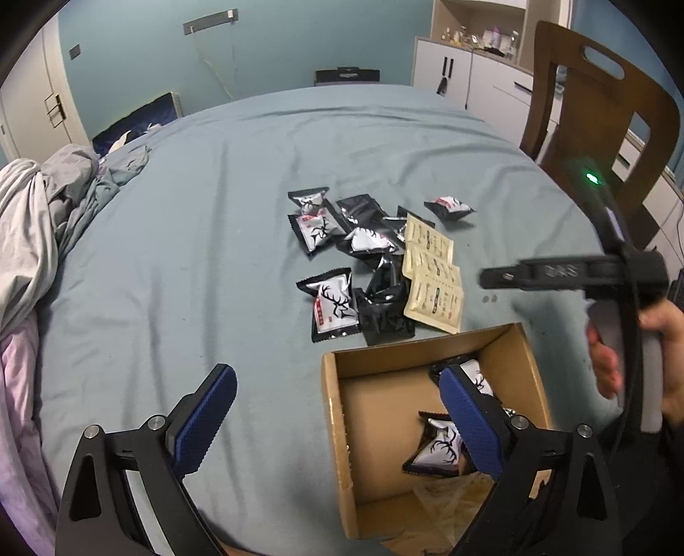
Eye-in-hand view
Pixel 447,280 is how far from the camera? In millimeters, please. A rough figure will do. 283 millimetres.
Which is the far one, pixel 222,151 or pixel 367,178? Pixel 222,151.
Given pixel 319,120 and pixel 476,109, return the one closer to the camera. Pixel 319,120.
